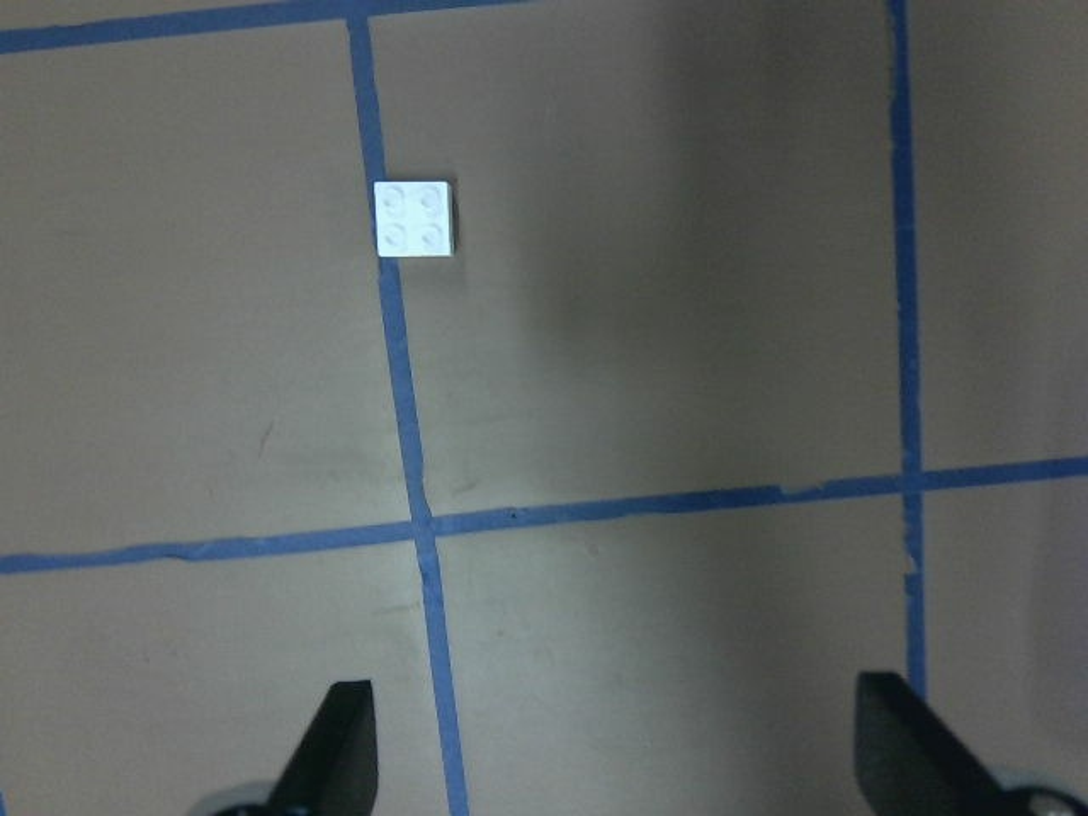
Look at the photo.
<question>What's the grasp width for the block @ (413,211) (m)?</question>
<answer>around 0.033 metres</answer>
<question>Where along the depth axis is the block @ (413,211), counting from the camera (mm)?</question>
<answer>around 345 millimetres</answer>
